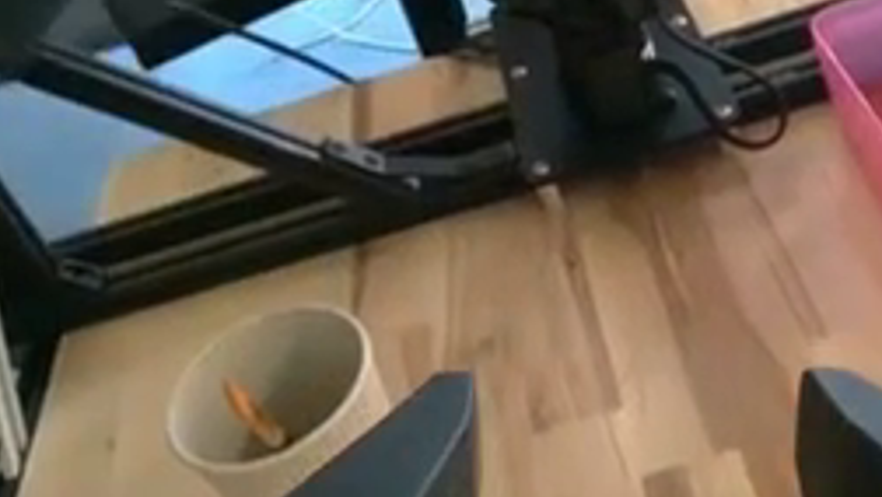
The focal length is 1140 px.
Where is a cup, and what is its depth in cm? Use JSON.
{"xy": [292, 355], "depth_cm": 46.2}
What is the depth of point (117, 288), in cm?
66.5
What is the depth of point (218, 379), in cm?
44.9
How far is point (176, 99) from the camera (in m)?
0.600
